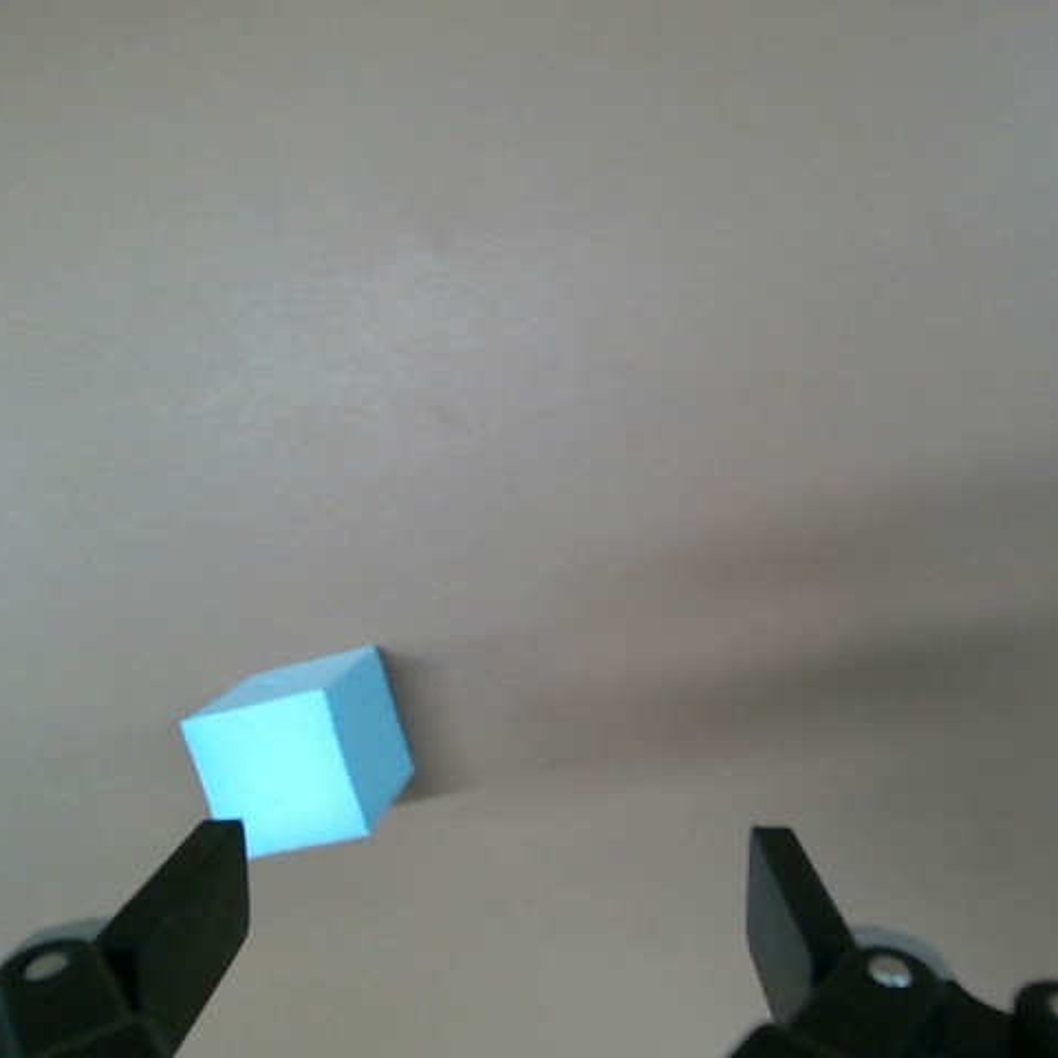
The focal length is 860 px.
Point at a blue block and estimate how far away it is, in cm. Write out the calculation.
Location: (298, 750)
Opposite edges: (204, 788), (400, 728)
Apparent span = sqrt((400 - 204)^2 + (788 - 728)^2) = 205 px
True span: about 8.1 cm
Distance from the camera = focal length * true span / apparent span = 860 * 8.1 / 205 = 34.0 cm
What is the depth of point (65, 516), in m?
0.38
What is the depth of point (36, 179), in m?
0.36
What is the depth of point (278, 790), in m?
0.32
